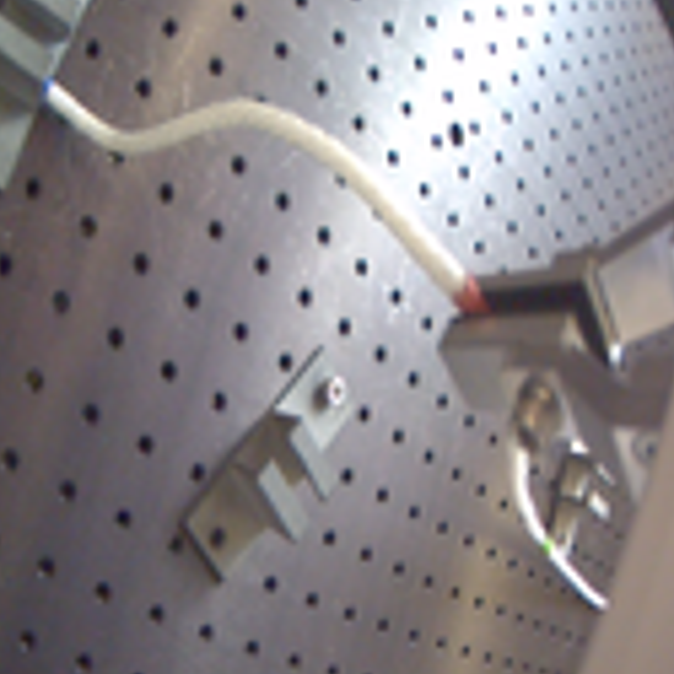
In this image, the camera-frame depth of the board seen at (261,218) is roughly 24.3 centimetres.
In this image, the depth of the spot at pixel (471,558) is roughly 32.4 centimetres.
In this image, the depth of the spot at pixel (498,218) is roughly 33.3 centimetres.
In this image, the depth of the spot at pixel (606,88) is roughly 41.5 centimetres.
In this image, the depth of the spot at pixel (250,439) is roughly 23.8 centimetres.
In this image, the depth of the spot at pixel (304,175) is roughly 25.6 centimetres.
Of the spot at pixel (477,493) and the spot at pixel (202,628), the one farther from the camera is the spot at pixel (477,493).
